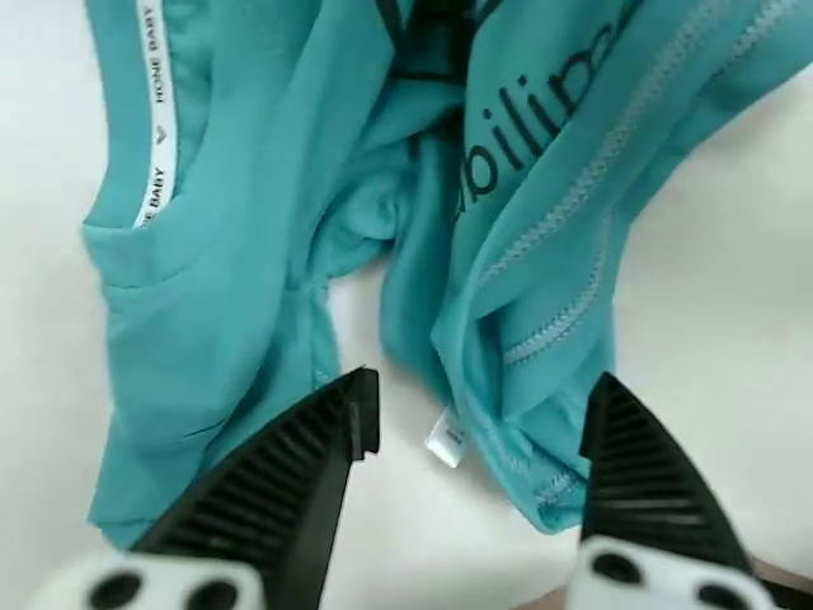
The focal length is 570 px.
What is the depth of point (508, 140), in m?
0.142
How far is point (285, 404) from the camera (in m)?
0.207
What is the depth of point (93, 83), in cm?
19.7
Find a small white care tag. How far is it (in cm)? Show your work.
Position in the image: (445, 440)
Opposite edges: (433, 428), (467, 448)
Apparent size = √((467 − 433)² + (448 − 428)²) = 39 px
Real size ≈ 1.4 cm
Distance from the camera = focal length × real size ÷ apparent size = 570 × 1.4 ÷ 39 = 20.5 cm
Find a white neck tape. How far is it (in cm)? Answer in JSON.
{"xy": [159, 115], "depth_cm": 19.6}
